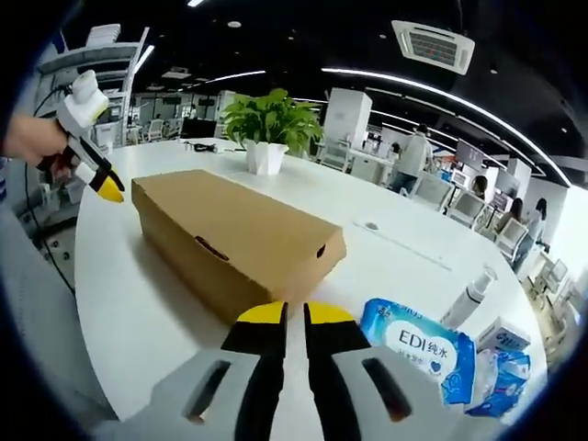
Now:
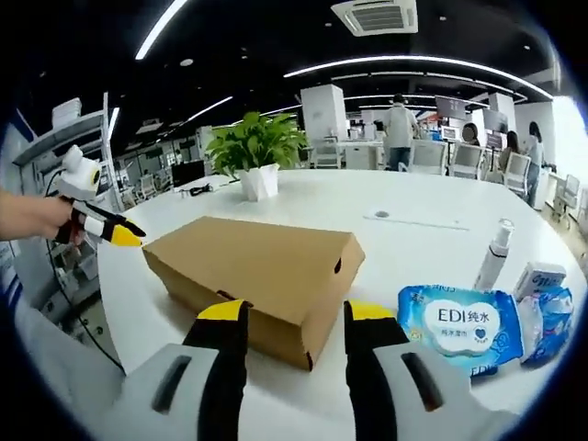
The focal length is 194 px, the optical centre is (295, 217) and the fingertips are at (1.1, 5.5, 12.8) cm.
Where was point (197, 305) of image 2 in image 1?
[169, 250]
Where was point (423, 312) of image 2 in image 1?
[385, 328]
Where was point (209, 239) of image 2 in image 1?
[200, 189]
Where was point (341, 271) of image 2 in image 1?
[321, 258]
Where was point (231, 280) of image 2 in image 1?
[212, 232]
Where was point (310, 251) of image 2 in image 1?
[296, 228]
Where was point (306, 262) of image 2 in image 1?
[289, 237]
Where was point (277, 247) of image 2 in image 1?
[265, 216]
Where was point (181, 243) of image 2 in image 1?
[173, 185]
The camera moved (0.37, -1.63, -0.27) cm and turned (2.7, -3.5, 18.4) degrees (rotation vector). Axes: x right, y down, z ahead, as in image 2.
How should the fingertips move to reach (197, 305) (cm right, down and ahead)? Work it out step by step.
Match in image 1: (169, 250)
Lens distortion: too large to triangulate
Depth by eye ~ 20.8 cm
Right of the camera ~ -12.5 cm
Down from the camera ~ 11.3 cm
From the fingertips = (right, down, depth) - fingertips = (-12.5, 11.3, 20.8) - (1.1, 5.5, 12.8) = (-13.6, 5.8, 8.0) cm
Is that point where the fingertips would close? no
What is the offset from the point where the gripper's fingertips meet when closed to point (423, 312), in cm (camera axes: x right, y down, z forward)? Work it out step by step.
Match in image 1: (385, 328)
Lens distortion: too large to triangulate
Depth by eye ~ 16.0 cm
Right of the camera ~ 14.0 cm
Down from the camera ~ 10.5 cm
From the fingertips = (right, down, depth) - fingertips = (14.0, 10.5, 16.0) - (1.1, 5.5, 12.8) = (12.9, 5.0, 3.2) cm
Is that point where the fingertips would close? no
